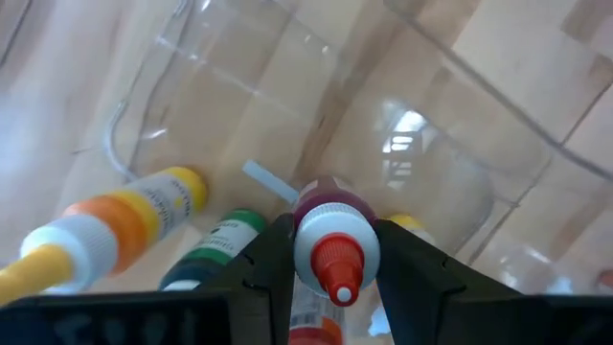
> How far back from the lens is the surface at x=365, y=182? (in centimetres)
about 20.2 cm
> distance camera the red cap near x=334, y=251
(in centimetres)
about 8.7 cm
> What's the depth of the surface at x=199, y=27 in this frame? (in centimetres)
about 19.1 cm
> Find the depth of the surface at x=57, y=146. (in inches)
about 8.4 in
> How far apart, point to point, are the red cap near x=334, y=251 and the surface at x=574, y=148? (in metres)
about 0.189 m
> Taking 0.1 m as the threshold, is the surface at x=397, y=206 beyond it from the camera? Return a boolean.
true
